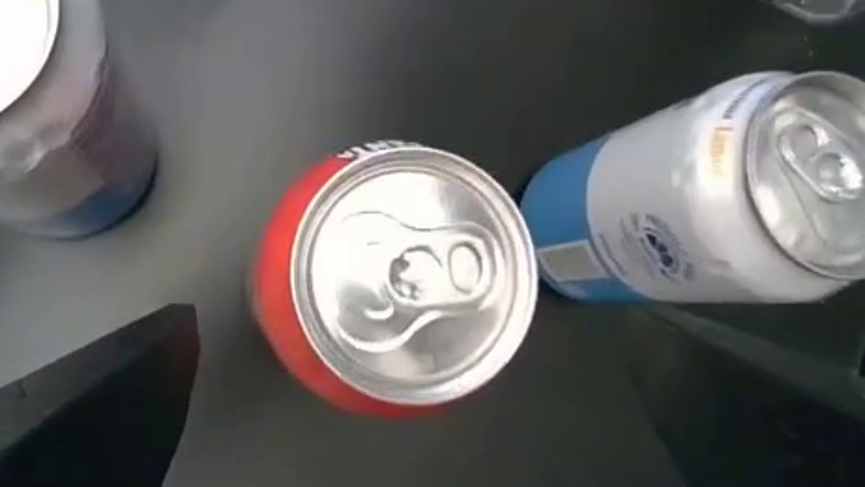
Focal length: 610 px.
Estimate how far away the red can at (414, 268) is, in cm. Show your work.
Actual size ≈ 5.9 cm
Edge pixels: (264, 334), (523, 221)
Size in pixels = √((523 - 264)² + (334 - 221)²) = 283 px
Distance from the camera = focal length × actual size / size in pixels = 610 × 5.9 / 283 = 12.7 cm
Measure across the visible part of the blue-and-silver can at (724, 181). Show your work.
Actual size ≈ 6.1 cm
Edge pixels: (724, 83), (724, 300)
Size in pixels = 300 - 83 = 217 px
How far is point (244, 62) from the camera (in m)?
0.243
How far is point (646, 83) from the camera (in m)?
0.280
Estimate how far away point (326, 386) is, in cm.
11.9
